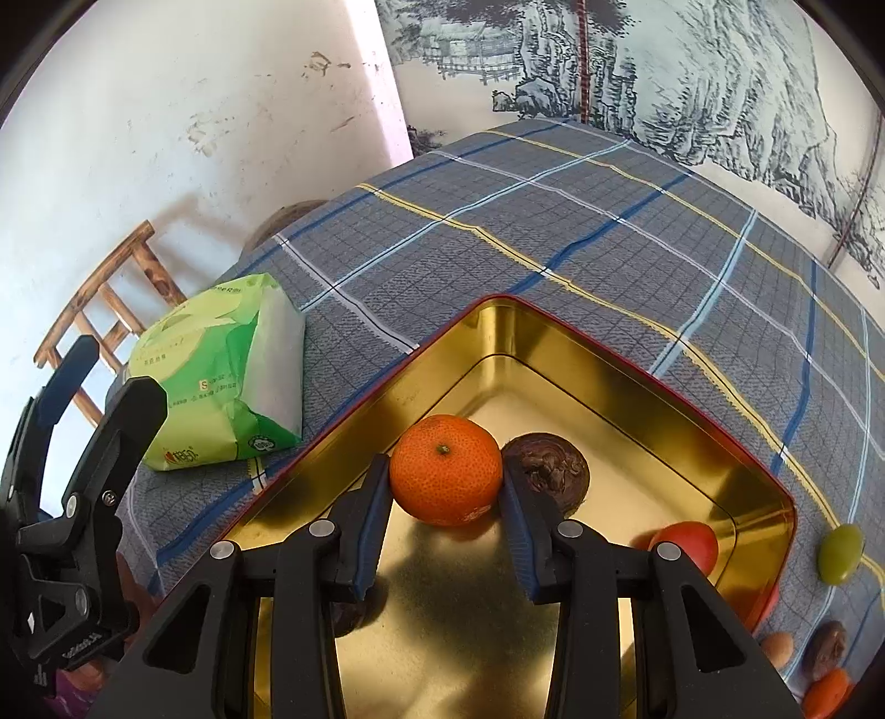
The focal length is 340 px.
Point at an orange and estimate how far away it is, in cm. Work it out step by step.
Location: (447, 470)
Opposite edges: (389, 470), (501, 470)
Size in pixels = 501 - 389 = 112 px
True size ~ 3.6 cm
Depth = focal length * true size / size in pixels = 340 * 3.6 / 112 = 10.9 cm
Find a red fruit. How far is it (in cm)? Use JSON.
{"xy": [692, 537], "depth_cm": 9.7}
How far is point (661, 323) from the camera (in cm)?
18.4
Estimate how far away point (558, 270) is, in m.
0.220
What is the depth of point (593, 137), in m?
0.368
